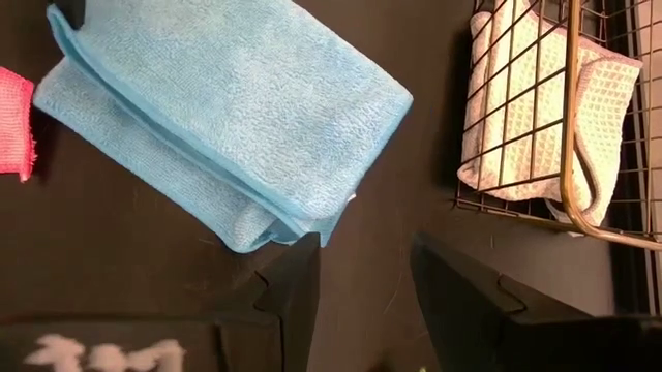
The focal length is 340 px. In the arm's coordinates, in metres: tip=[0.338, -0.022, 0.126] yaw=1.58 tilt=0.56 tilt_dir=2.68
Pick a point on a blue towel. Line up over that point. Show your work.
Blue towel: at (214, 89)
Where the gripper would land: (296, 239)
Error right in the image ≈ -0.058 m
Error up in the image ≈ 0.098 m
Image right, in the arm's axes = (cos(yaw), sin(yaw)) = (cos(1.58), sin(1.58)) = (-0.009, 1.000)
Image up, in the arm's axes = (-sin(yaw), cos(yaw)) = (-1.000, -0.009)
Move = error right · image right + error up · image up = -0.058 · (-0.009, 1.000) + 0.098 · (-1.000, -0.009) = (-0.097, -0.059) m
Target = tip + move = (0.338, -0.022) + (-0.097, -0.059) = (0.241, -0.081) m
Distance to move = √((-0.097)² + (-0.059)²) = 0.114 m
Lined up to begin with (within 0.02 m)? 0.114 ≥ 0.02, so no
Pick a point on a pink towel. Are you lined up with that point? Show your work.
Pink towel: at (17, 144)
Where the gripper would land: (296, 239)
Error right in the image ≈ -0.161 m
Error up in the image ≈ 0.053 m
Image right, in the arm's axes = (cos(yaw), sin(yaw)) = (cos(1.58), sin(1.58)) = (-0.009, 1.000)
Image up, in the arm's axes = (-sin(yaw), cos(yaw)) = (-1.000, -0.009)
Move = error right · image right + error up · image up = -0.161 · (-0.009, 1.000) + 0.053 · (-1.000, -0.009) = (-0.052, -0.161) m
Target = tip + move = (0.338, -0.022) + (-0.052, -0.161) = (0.286, -0.183) m
Distance to move = √((-0.052)² + (-0.161)²) = 0.169 m
Lined up (within 0.02 m)? 0.169 ≥ 0.02, so no
